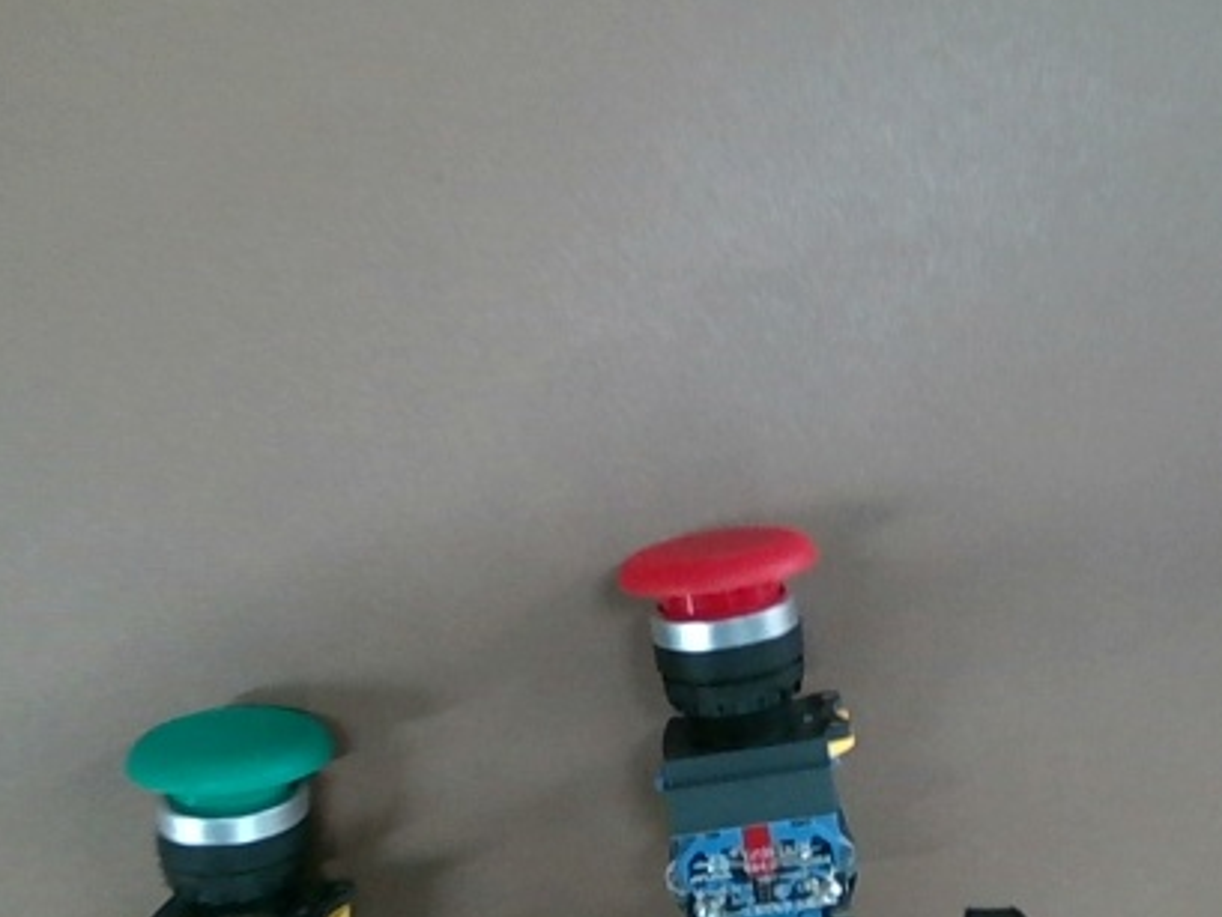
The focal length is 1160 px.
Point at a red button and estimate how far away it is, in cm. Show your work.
Location: (715, 574)
Endpoints: (627, 592), (818, 554)
Size in the image = sqrt((818 - 627)^2 + (592 - 554)^2) = 195 px
Actual size ≈ 3.9 cm
Depth = focal length * actual size / size in the image = 1160 * 3.9 / 195 = 23.2 cm
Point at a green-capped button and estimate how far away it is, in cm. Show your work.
Location: (225, 760)
Endpoints: (129, 760), (327, 760)
Size in the image = 327 - 129 = 198 px
Actual size ≈ 3.8 cm
Depth = focal length * actual size / size in the image = 1160 * 3.8 / 198 = 22.3 cm
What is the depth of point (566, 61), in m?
0.237
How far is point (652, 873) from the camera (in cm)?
25.3
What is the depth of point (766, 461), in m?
0.245
